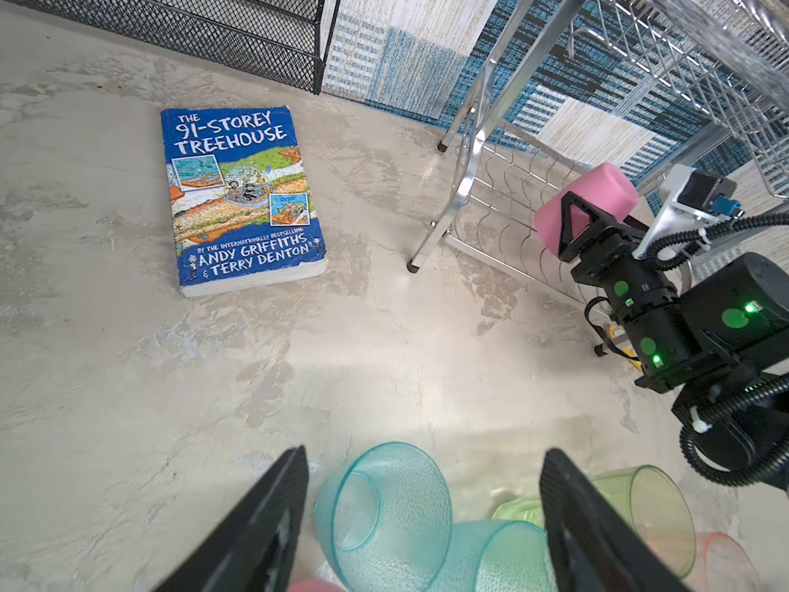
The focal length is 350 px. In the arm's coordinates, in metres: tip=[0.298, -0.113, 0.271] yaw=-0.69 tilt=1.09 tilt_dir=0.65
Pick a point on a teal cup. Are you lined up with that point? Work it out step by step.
Teal cup: at (382, 507)
Going straight down, the gripper lands at: (292, 501)
Offset right in the image ≈ 0.074 m
Offset up in the image ≈ -0.005 m
Image right, in the arm's axes = (cos(yaw), sin(yaw)) = (cos(-0.69), sin(-0.69)) = (0.771, -0.637)
Image up, in the arm's axes = (-sin(yaw), cos(yaw)) = (0.637, 0.771)
Move = offset right · image right + offset up · image up = 0.074 · (0.771, -0.637) + (-0.005) · (0.637, 0.771) = (0.054, -0.051) m
Target = tip + move = (0.298, -0.113) + (0.054, -0.051) = (0.352, -0.164) m
Distance to move = √(0.054² + (-0.051)²) = 0.074 m
Lined up (within 0.02 m)? 0.074 ≥ 0.02, so no
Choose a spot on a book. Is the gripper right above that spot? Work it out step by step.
Book: at (249, 239)
Going straight down, the gripper lands at: (292, 501)
Offset right in the image ≈ -0.082 m
Offset up in the image ≈ 0.202 m
Image right, in the arm's axes = (cos(yaw), sin(yaw)) = (cos(-0.69), sin(-0.69)) = (0.771, -0.637)
Image up, in the arm's axes = (-sin(yaw), cos(yaw)) = (0.637, 0.771)
Move = offset right · image right + offset up · image up = -0.082 · (0.771, -0.637) + 0.202 · (0.637, 0.771) = (0.065, 0.208) m
Target = tip + move = (0.298, -0.113) + (0.065, 0.208) = (0.363, 0.095) m
Distance to move = √(0.065² + 0.208²) = 0.218 m
Lined up (within 0.02 m)? 0.218 ≥ 0.02, so no
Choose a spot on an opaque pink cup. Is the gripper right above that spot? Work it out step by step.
Opaque pink cup: at (602, 186)
Going straight down, the gripper lands at: (292, 501)
Offset right in the image ≈ 0.269 m
Offset up in the image ≈ 0.285 m
Image right, in the arm's axes = (cos(yaw), sin(yaw)) = (cos(-0.69), sin(-0.69)) = (0.771, -0.637)
Image up, in the arm's axes = (-sin(yaw), cos(yaw)) = (0.637, 0.771)
Move = offset right · image right + offset up · image up = 0.269 · (0.771, -0.637) + 0.285 · (0.637, 0.771) = (0.389, 0.048) m
Target = tip + move = (0.298, -0.113) + (0.389, 0.048) = (0.687, -0.065) m
Distance to move = √(0.389² + 0.048²) = 0.392 m
Lined up (within 0.02 m)? 0.392 ≥ 0.02, so no
